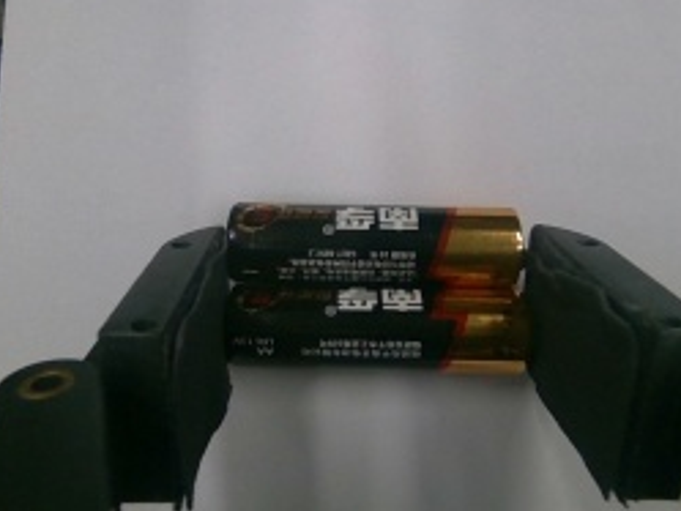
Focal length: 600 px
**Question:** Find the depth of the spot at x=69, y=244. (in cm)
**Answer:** 11.1 cm.

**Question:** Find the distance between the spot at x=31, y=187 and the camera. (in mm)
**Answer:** Maybe 113 mm.

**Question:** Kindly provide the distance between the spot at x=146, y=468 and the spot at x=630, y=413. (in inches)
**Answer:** It comes to 2.1 in.

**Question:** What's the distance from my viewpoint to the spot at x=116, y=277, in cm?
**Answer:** It's about 11.0 cm away.

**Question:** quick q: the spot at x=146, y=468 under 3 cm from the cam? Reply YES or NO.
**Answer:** NO

